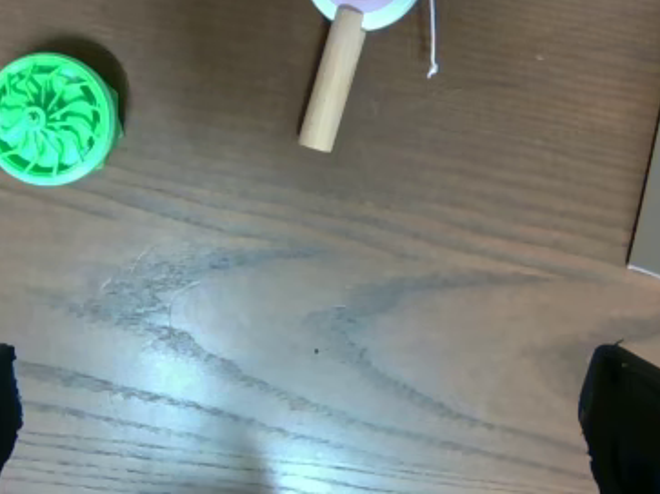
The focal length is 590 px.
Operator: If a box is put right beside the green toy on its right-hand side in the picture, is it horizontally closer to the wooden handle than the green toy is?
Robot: Yes
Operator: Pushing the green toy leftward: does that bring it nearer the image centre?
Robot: No
